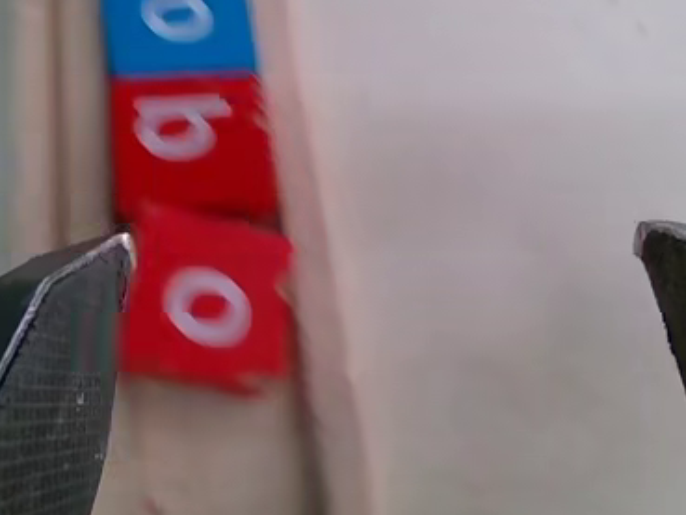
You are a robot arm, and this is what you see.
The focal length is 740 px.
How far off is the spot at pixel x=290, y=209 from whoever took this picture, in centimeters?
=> That's 15.2 cm.
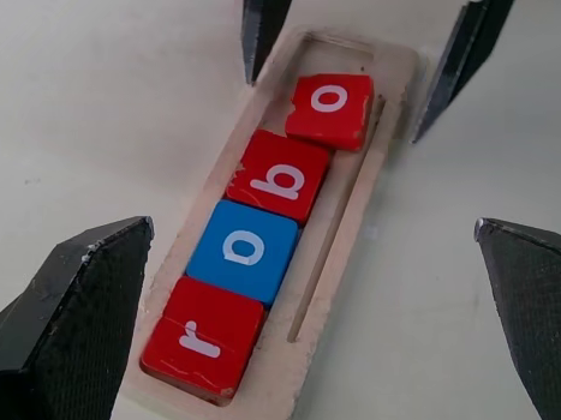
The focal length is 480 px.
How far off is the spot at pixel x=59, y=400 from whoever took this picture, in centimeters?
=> That's 6.4 cm.
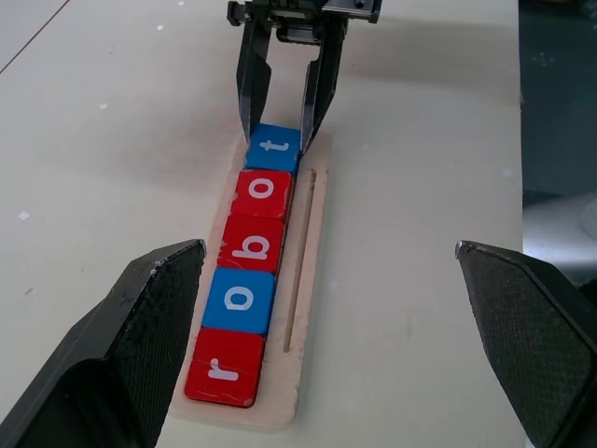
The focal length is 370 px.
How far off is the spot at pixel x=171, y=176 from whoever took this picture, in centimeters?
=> That's 22.8 cm.
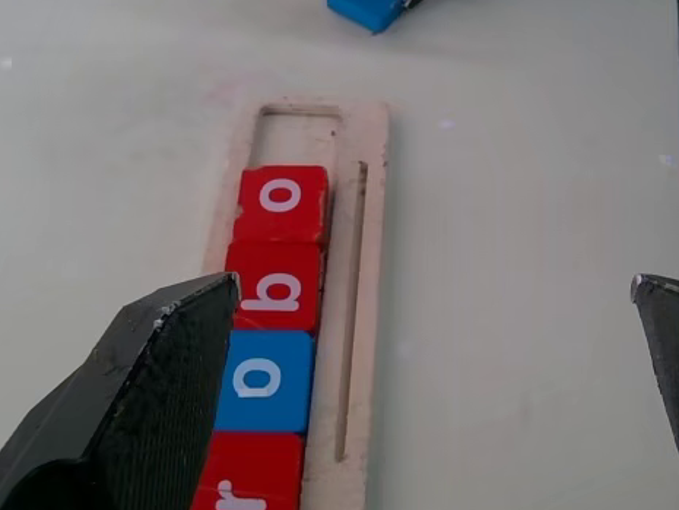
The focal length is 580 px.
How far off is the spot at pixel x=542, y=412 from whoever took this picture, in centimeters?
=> That's 17.4 cm.
